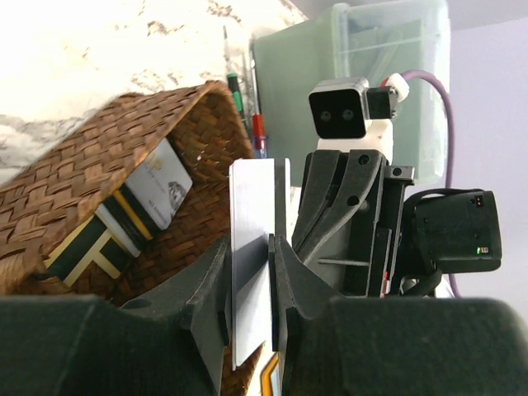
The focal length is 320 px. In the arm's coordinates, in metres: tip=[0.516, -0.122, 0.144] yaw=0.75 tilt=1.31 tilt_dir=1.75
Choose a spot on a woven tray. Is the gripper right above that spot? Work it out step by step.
Woven tray: at (44, 204)
Where the gripper would land: (252, 242)
Offset right in the image ≈ -0.052 m
Offset up in the image ≈ 0.017 m
Image right, in the arm's axes = (cos(yaw), sin(yaw)) = (cos(0.75), sin(0.75)) = (0.732, 0.682)
Image up, in the arm's axes = (-sin(yaw), cos(yaw)) = (-0.682, 0.732)
Move = offset right · image right + offset up · image up = -0.052 · (0.732, 0.682) + 0.017 · (-0.682, 0.732) = (-0.050, -0.023) m
Goal = tip + move = (0.516, -0.122) + (-0.050, -0.023) = (0.466, -0.145) m
Distance to move = √((-0.050)² + (-0.023)²) = 0.055 m
Lined up (within 0.02 m)? 0.055 ≥ 0.02, so no
